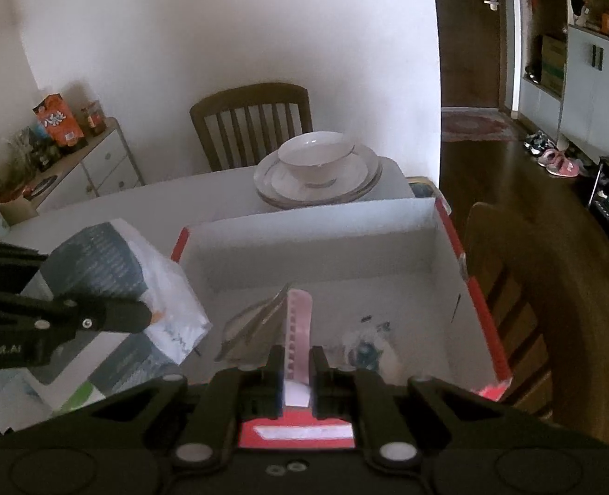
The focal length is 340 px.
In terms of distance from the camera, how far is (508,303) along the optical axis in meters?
0.439

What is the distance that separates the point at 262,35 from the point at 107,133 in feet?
2.333

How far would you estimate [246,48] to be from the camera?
1.068 metres

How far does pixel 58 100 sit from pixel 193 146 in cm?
60.1

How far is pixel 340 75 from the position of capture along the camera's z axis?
1.131 meters

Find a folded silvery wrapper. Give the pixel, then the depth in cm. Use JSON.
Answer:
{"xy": [254, 322], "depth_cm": 30.1}

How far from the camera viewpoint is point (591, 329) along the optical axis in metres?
0.253

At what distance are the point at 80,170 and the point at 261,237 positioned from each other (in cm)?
101.1

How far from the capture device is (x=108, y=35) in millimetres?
981

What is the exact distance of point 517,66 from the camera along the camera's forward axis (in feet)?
7.033

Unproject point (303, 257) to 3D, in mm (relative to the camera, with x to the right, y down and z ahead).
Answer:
(-1, 12, 394)

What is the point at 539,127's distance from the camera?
6.989 ft

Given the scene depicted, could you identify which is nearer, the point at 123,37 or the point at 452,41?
the point at 123,37

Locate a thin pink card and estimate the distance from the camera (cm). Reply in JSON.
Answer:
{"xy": [298, 327], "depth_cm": 13.4}

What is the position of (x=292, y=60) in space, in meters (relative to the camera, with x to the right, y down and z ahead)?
(-0.038, -0.664, 1.097)

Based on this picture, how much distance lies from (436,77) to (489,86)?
1938 millimetres

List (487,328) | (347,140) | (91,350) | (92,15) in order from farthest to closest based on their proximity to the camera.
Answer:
1. (92,15)
2. (347,140)
3. (487,328)
4. (91,350)

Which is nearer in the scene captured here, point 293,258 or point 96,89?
point 293,258

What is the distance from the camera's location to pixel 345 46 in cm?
105.5
